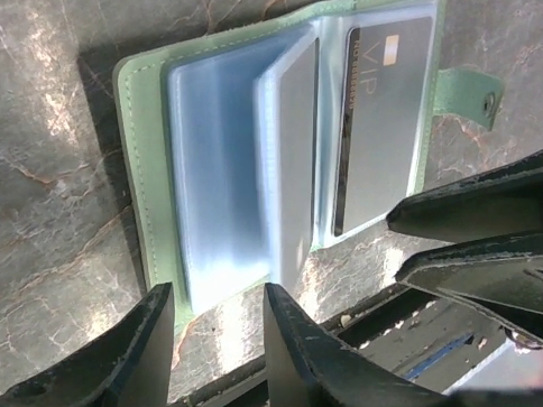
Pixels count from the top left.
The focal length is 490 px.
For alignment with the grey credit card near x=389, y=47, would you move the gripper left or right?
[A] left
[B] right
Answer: B
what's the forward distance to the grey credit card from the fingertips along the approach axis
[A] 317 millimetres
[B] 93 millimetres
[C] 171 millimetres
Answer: B
